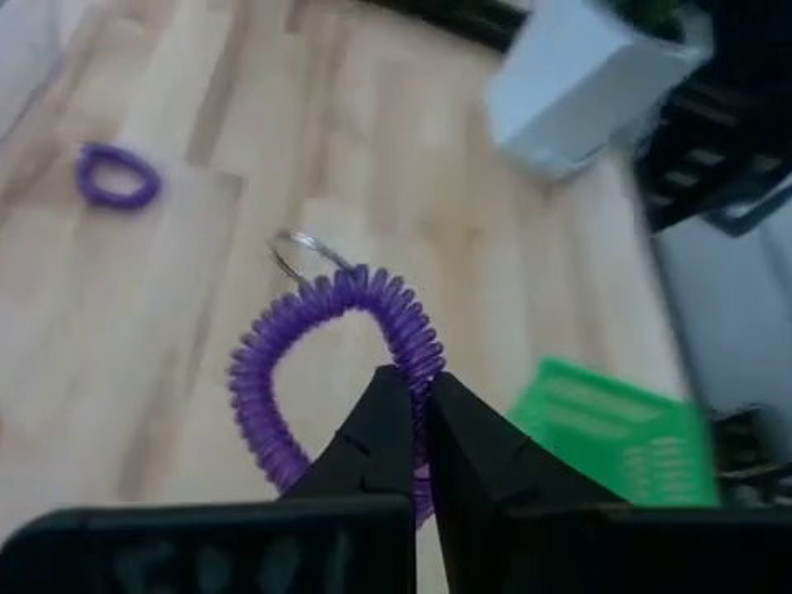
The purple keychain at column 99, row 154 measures 54 mm across.
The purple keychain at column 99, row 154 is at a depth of 361 mm.
